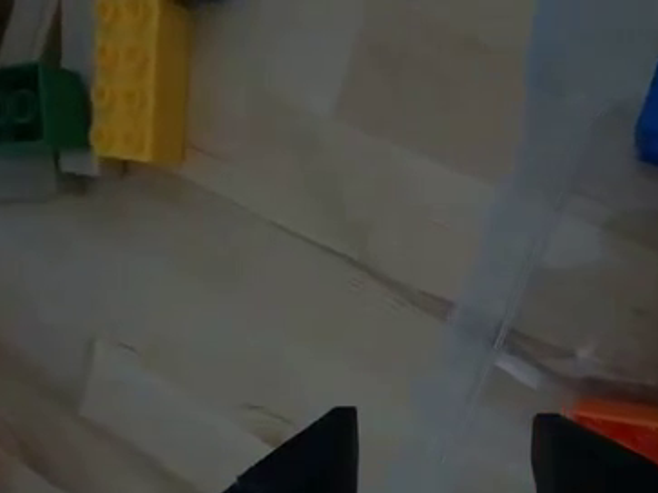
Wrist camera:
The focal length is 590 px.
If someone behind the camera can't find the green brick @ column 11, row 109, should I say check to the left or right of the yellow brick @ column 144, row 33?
Left.
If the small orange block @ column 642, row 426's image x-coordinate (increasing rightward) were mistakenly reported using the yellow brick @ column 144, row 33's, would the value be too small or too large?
Too small.
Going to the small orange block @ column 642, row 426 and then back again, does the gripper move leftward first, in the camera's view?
No.
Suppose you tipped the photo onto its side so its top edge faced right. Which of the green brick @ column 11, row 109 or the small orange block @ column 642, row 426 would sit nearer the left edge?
The small orange block.
